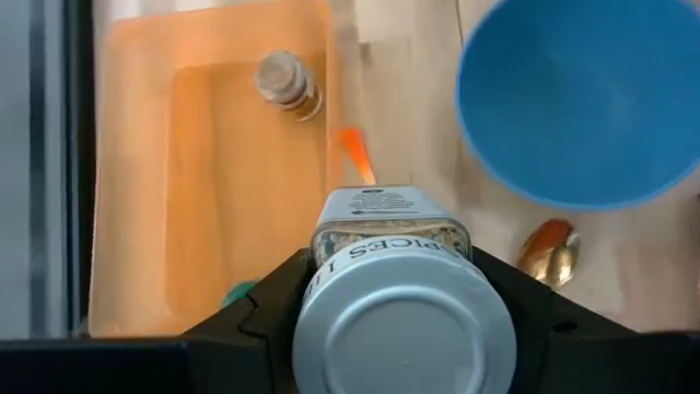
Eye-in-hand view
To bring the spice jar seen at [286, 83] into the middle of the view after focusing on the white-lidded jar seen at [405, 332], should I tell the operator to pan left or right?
left
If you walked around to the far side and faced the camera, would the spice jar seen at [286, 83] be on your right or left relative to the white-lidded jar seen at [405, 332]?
right
